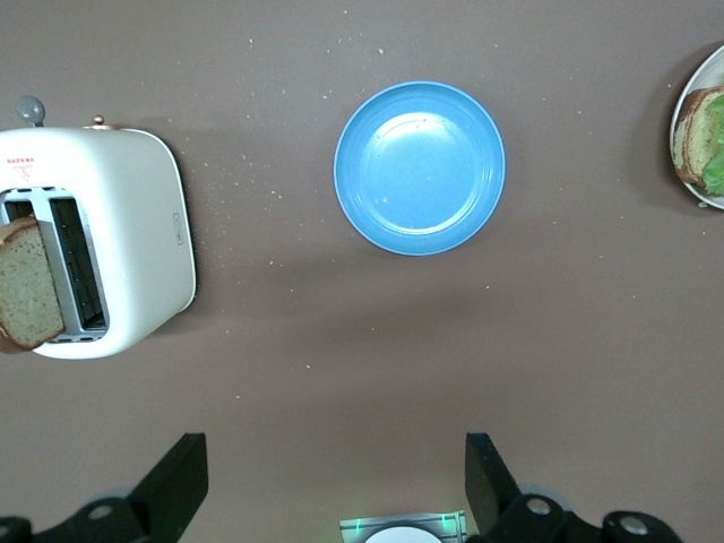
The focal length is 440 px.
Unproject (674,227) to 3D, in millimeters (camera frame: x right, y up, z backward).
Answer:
(388, 61, -546)

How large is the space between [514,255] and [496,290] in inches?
2.01

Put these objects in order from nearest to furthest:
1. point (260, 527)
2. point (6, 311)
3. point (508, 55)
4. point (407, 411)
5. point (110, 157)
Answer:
point (6, 311) → point (110, 157) → point (508, 55) → point (407, 411) → point (260, 527)

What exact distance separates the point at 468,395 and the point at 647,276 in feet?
0.924

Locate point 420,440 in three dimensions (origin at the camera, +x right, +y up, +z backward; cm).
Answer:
(8.0, -24.0, -64.0)

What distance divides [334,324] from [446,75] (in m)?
0.338

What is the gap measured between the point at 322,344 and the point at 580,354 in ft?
1.157

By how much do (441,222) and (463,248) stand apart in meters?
0.048

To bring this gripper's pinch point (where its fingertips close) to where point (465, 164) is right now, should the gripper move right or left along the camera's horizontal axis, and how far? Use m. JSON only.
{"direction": "right", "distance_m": 0.129}

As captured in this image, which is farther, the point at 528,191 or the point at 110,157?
the point at 528,191

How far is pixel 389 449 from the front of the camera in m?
0.645

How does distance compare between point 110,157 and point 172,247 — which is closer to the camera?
point 110,157

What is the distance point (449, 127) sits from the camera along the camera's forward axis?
508 mm

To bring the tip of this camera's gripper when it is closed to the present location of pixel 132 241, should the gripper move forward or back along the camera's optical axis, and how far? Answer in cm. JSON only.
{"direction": "forward", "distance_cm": 25.8}

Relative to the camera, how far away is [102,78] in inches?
20.14

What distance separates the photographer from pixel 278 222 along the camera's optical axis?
0.555 m

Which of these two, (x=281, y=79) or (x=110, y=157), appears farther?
(x=281, y=79)

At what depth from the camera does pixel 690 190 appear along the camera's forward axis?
53.1 centimetres

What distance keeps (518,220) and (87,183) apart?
46.8cm

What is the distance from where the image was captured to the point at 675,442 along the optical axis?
2.066ft

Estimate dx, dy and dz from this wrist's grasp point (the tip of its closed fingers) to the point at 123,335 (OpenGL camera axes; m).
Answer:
(-0.227, 0.004, -0.263)

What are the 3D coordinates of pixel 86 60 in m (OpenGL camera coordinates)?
(-0.326, 0.252, -0.507)

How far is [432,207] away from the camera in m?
0.536

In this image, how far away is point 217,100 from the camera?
0.516 meters

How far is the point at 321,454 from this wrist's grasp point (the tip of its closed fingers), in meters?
0.529

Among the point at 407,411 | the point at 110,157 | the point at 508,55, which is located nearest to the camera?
the point at 110,157

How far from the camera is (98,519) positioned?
10.0 cm
